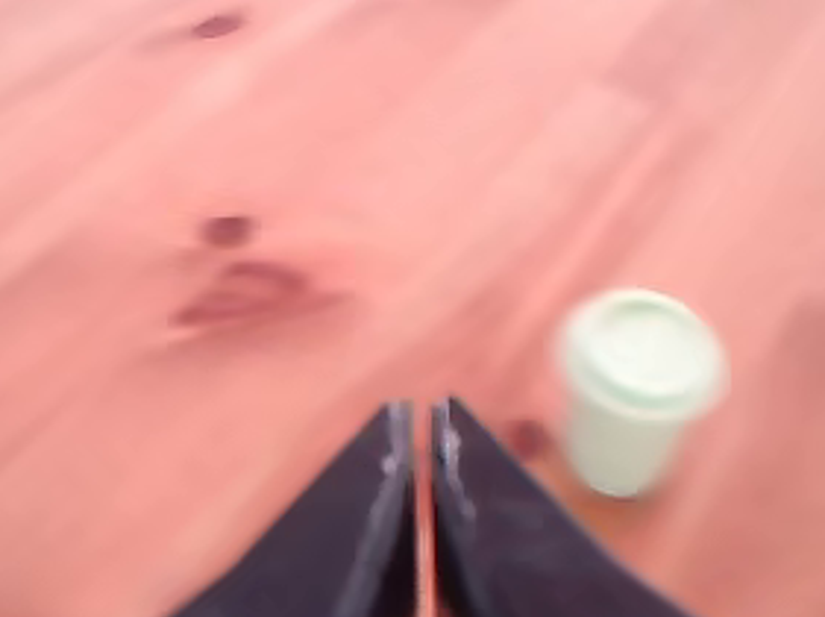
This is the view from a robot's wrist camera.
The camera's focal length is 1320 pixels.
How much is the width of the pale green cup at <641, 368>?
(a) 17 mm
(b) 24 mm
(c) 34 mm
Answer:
c
